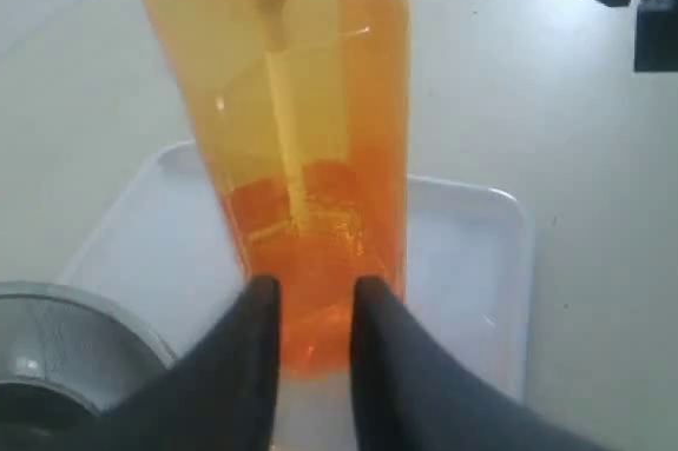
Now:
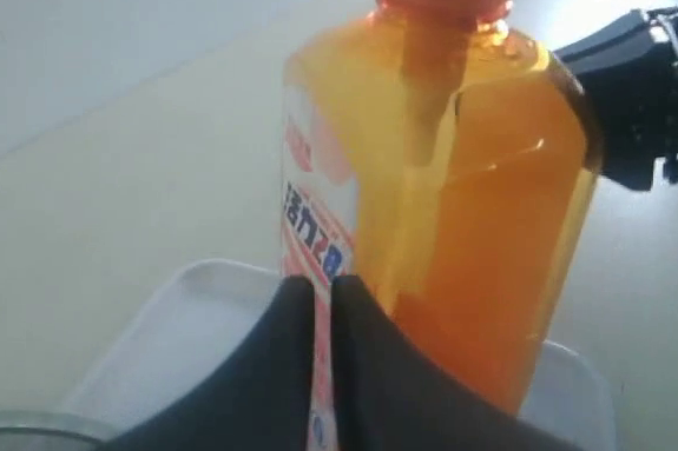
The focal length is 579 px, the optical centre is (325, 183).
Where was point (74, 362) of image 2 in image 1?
[67, 243]
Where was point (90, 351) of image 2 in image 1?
[80, 233]
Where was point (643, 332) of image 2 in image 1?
[583, 169]
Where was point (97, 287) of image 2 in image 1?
[83, 178]
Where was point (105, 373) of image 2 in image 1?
[93, 250]
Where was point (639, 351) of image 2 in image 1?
[575, 187]
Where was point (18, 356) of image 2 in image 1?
[21, 242]
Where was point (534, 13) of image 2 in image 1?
out of view
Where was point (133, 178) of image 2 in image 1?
[112, 72]
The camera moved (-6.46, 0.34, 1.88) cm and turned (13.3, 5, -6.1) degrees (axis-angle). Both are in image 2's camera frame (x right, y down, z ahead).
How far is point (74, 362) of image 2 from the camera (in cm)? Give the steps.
Same point in image 1: (67, 243)
Lens distortion: small
Without the rotation = (67, 243) rotated by (-13.3, -5, 6.1) degrees = (-24, 357)
Disparity in x = -24 − 74 = -98 px
Pixels from centre = -24 − 325 = -349 px
Depth = (focal length × move right − pixels from centre × move ahead) / disparity = (579 × (-6.46) − (-349) × 1.88) / (-98) = (-3740.34 − (-656.12)) / (-98) = -3084.22 / (-98) = 31.5 cm
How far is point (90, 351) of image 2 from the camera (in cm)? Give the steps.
Same point in image 1: (80, 233)
Lens distortion: small
Without the rotation = (80, 233) rotated by (-13.3, -5, 6.1) degrees = (-7, 347)
Disparity in x = -7 − 90 = -97 px
Pixels from centre = -7 − 325 = -332 px
Depth = (focal length × move right − pixels from centre × move ahead) / disparity = (579 × (-6.46) − (-332) × 1.88) / (-97) = (-3740.34 − (-624.16)) / (-97) = -3116.18 / (-97) = 32.1 cm
